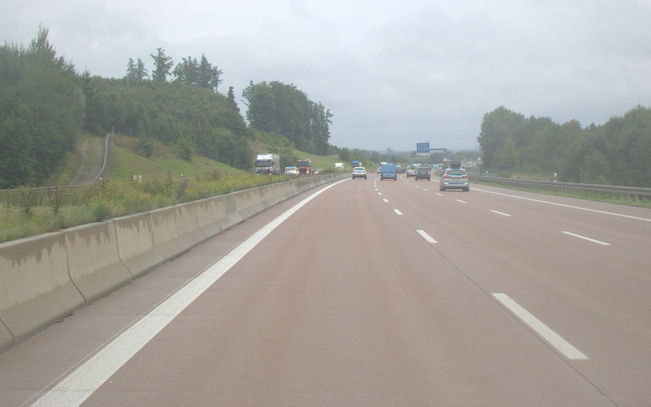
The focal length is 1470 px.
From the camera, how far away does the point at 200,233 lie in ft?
89.1

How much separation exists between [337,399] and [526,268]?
1297cm

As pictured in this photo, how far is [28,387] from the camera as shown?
10084mm

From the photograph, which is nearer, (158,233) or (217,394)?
(217,394)

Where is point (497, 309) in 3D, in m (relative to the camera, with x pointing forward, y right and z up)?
(15.86, 1.85, -1.14)

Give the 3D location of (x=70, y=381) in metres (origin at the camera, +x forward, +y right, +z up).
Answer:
(10.41, -1.80, -1.24)

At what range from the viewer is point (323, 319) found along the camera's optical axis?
47.9 ft

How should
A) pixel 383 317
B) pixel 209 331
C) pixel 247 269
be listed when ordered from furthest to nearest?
pixel 247 269 > pixel 383 317 > pixel 209 331

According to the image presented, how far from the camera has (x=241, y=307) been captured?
52.0 ft

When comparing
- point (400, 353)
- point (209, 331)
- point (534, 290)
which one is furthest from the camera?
point (534, 290)

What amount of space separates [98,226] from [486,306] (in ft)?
15.2

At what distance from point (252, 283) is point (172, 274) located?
1.96 meters

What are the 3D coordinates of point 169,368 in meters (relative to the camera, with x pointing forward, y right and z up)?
(10.87, -1.15, -1.21)

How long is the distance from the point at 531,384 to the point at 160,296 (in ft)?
24.1

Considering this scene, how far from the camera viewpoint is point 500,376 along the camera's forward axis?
10.7 metres

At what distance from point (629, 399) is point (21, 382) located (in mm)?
4173

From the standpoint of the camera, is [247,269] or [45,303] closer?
[45,303]

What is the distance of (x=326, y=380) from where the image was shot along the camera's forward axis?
1064 cm

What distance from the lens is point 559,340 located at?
13080 mm

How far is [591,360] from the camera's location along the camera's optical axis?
462 inches

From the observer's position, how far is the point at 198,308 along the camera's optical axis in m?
15.7

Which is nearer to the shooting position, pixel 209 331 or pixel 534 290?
pixel 209 331

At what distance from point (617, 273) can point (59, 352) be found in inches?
449
